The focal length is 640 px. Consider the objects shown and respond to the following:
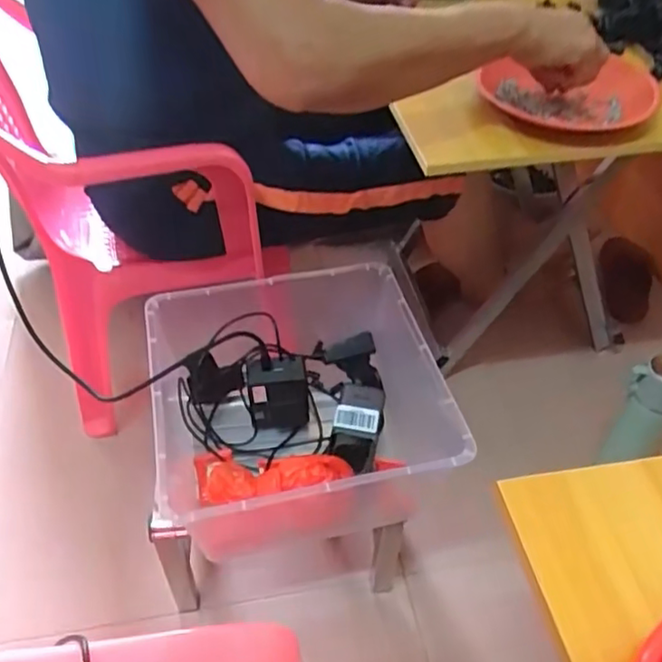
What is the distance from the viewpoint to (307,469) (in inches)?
25.60

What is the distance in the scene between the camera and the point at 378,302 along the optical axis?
834 millimetres

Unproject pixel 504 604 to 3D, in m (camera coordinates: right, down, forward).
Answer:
(0.238, 0.375, 0.878)

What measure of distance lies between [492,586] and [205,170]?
66.9 cm

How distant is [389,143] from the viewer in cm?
89.1

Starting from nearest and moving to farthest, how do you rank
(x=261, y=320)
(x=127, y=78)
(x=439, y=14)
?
(x=439, y=14)
(x=127, y=78)
(x=261, y=320)

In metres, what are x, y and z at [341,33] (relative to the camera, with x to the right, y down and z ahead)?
(0.009, -0.249, 0.535)

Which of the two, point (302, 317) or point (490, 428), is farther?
point (490, 428)

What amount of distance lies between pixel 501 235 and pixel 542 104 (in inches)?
19.42

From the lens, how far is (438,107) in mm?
746

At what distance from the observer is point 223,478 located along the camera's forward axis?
0.67 metres

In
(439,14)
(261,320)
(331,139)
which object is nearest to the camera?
(439,14)

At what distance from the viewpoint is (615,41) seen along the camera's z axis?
2.794 ft

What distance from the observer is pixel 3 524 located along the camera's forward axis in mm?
1167

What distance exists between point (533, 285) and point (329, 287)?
0.65m

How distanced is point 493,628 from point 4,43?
39.71 inches

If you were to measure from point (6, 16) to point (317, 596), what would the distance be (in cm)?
86.3

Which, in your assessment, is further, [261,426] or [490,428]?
[490,428]

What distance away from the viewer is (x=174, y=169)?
714mm

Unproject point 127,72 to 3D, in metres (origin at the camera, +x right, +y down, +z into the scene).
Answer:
(-0.200, -0.253, 0.626)

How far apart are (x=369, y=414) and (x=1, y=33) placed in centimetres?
67.6

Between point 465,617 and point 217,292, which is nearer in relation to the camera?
point 217,292

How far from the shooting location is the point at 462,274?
1.34 metres
